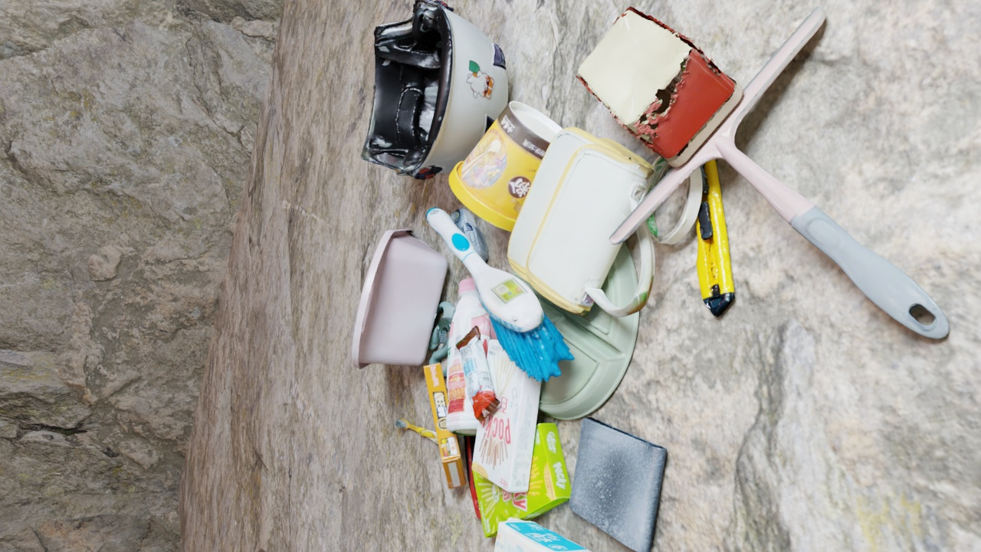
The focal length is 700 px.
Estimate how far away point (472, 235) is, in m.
0.950
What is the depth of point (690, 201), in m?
0.639
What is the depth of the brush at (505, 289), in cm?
79.7
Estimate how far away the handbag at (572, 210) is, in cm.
68.2
